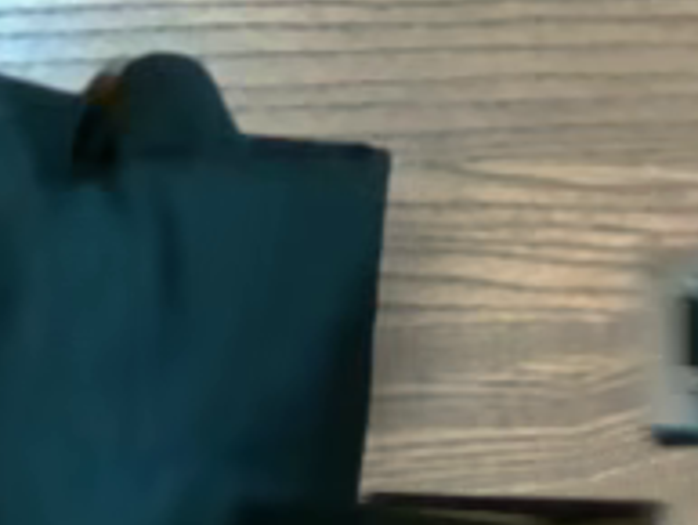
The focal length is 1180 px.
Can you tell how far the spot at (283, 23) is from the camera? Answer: 0.342m
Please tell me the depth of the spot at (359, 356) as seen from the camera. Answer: 0.353m
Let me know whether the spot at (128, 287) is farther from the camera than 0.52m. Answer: nope
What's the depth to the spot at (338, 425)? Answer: 0.349m
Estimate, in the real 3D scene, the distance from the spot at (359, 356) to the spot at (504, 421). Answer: 0.075m
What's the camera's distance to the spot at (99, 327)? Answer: 0.292m
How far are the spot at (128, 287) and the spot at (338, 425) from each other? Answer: 0.084m
